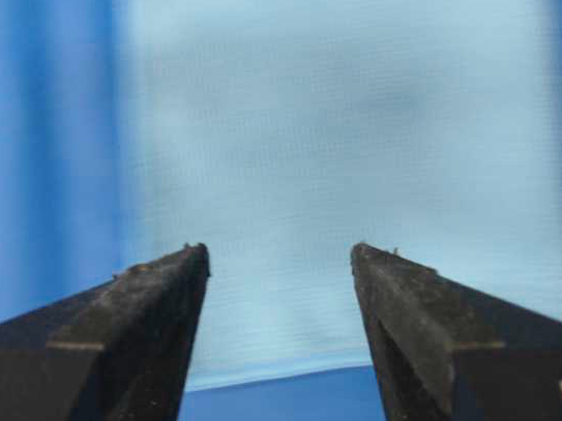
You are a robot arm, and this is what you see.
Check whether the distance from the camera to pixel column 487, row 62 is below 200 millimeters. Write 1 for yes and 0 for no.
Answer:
0
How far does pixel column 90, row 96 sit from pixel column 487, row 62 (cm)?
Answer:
approx. 14.7 centimeters
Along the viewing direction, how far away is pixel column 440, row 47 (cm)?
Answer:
approx. 23.9 centimeters
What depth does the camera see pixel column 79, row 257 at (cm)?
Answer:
approx. 25.2 centimeters
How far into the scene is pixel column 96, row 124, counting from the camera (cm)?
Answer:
approx. 25.8 centimeters
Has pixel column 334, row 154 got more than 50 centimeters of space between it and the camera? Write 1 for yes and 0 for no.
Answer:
0
